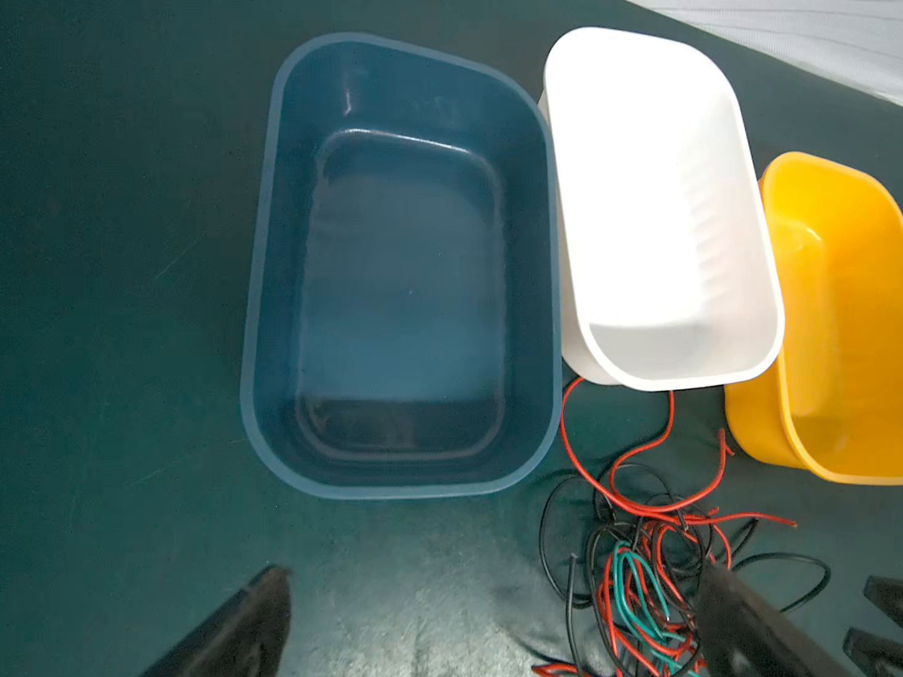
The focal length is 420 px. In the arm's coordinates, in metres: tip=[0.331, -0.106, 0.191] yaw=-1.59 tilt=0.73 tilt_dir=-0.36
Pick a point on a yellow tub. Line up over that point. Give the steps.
Yellow tub: pixel (839, 415)
Spot straight below the gripper: (404, 506)
Offset right in the image ~ 0.392 m
Offset up in the image ~ 0.060 m
Image right, in the arm's axes = (cos(yaw), sin(yaw)) = (cos(-1.59), sin(-1.59)) = (-0.019, -1.000)
Image up, in the arm's axes = (-sin(yaw), cos(yaw)) = (1.000, -0.019)
Move = offset right * image right + offset up * image up = 0.392 * (-0.019, -1.000) + 0.060 * (1.000, -0.019) = (0.053, -0.393) m
Goal = tip + move = (0.331, -0.106) + (0.053, -0.393) = (0.384, -0.499) m
Length of the move = sqrt(0.053**2 + (-0.393)**2) = 0.397 m
Lined up already (within 0.02 m)? 0.397 >= 0.02, so no
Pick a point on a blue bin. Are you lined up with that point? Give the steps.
Blue bin: pixel (402, 384)
Spot straight below the gripper: (404, 506)
Offset right in the image ~ -0.004 m
Offset up in the image ~ 0.073 m
Image right, in the arm's axes = (cos(yaw), sin(yaw)) = (cos(-1.59), sin(-1.59)) = (-0.019, -1.000)
Image up, in the arm's axes = (-sin(yaw), cos(yaw)) = (1.000, -0.019)
Move = offset right * image right + offset up * image up = -0.004 * (-0.019, -1.000) + 0.073 * (1.000, -0.019) = (0.073, 0.003) m
Goal = tip + move = (0.331, -0.106) + (0.073, 0.003) = (0.404, -0.103) m
Length of the move = sqrt(0.073**2 + 0.003**2) = 0.073 m
Lined up (within 0.02 m)? 0.073 >= 0.02, so no
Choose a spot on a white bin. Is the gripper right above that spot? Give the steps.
White bin: pixel (669, 281)
Spot straight below the gripper: (404, 506)
Offset right in the image ~ 0.215 m
Offset up in the image ~ 0.162 m
Image right, in the arm's axes = (cos(yaw), sin(yaw)) = (cos(-1.59), sin(-1.59)) = (-0.019, -1.000)
Image up, in the arm's axes = (-sin(yaw), cos(yaw)) = (1.000, -0.019)
Move = offset right * image right + offset up * image up = 0.215 * (-0.019, -1.000) + 0.162 * (1.000, -0.019) = (0.158, -0.218) m
Goal = tip + move = (0.331, -0.106) + (0.158, -0.218) = (0.489, -0.324) m
Length of the move = sqrt(0.158**2 + (-0.218)**2) = 0.269 m
Lined up (within 0.02 m)? 0.269 >= 0.02, so no
